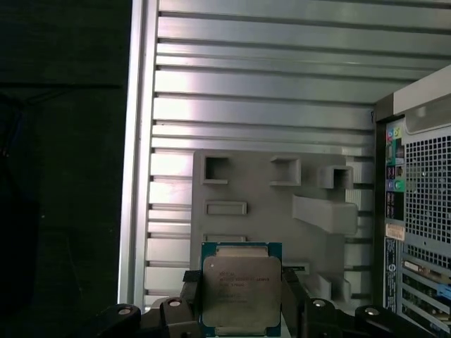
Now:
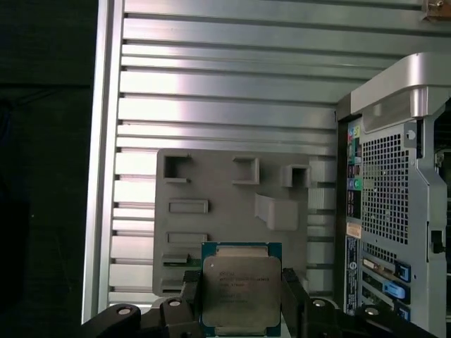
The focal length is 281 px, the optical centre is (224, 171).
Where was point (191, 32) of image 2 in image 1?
[226, 31]
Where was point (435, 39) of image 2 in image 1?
out of view
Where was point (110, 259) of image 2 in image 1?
[146, 262]
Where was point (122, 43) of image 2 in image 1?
[156, 42]
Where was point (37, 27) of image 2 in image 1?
[48, 26]
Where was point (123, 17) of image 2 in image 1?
[157, 15]
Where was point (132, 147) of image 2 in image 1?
[167, 148]
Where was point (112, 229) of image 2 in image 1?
[147, 231]
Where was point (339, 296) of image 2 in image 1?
[378, 299]
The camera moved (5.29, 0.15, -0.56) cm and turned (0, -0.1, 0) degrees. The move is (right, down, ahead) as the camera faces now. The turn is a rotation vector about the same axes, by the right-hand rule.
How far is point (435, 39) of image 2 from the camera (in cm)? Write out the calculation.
Match in image 1: out of view, so can't triangulate
Depth by eye ≈ 42.6 cm
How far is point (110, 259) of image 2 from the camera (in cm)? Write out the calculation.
Match in image 1: (146, 262)
Lens distortion: small
Corrected for the turn = (146, 262) rotated by (0, 0.1, 0) degrees = (147, 262)
Disparity in x = 147 - 110 = 37 px
Pixels from centre = 147 - 224 = -77 px
Depth = (focal length × move right - pixels from centre × move ahead) / disparity = (281 × 5.29 - (-77) × (-0.56)) / 37 = (1486.49 - 43.12) / 37 = 1443.37 / 37 = 39.0 cm
